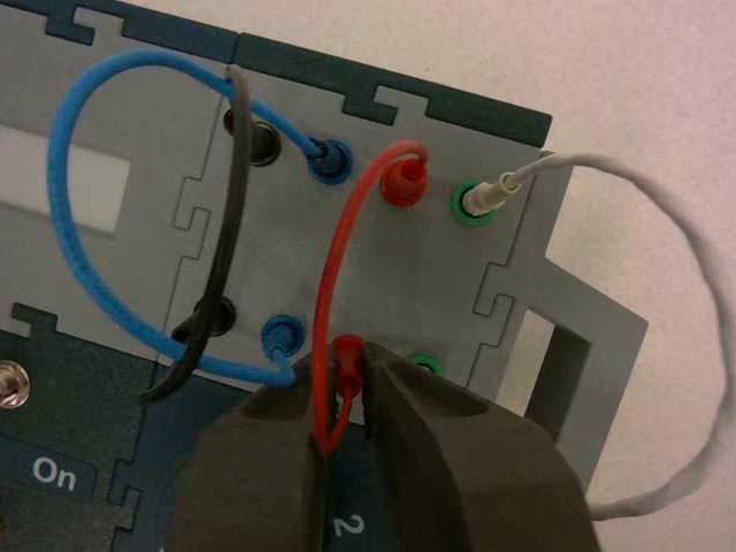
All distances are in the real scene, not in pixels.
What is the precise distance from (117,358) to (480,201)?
0.415ft

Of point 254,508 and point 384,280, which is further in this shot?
point 384,280

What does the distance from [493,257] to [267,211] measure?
0.072 meters

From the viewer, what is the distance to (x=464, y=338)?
6.23 inches

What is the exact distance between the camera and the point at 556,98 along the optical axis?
0.237 meters

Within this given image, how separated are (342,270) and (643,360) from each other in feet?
0.578

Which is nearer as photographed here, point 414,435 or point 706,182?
point 414,435

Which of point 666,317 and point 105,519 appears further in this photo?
point 666,317

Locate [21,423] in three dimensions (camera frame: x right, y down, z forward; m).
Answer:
(-0.121, 0.052, 0.159)

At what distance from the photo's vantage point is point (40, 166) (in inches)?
5.95

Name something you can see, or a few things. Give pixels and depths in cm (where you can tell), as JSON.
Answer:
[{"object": "black wire", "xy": [231, 220]}, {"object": "white wire", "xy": [725, 330]}, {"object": "red wire", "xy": [332, 265]}, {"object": "red plug", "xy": [401, 179], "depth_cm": 14.3}, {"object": "blue wire", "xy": [66, 220]}]

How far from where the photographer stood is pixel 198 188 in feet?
0.499

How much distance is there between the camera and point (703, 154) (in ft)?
0.793

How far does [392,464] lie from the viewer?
0.112 metres

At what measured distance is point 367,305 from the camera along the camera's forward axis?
157 mm

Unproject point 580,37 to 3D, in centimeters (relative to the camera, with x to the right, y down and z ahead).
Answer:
(9.7, -11.1, 23.4)

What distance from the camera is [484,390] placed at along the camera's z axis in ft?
0.524

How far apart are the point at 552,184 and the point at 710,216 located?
138 mm
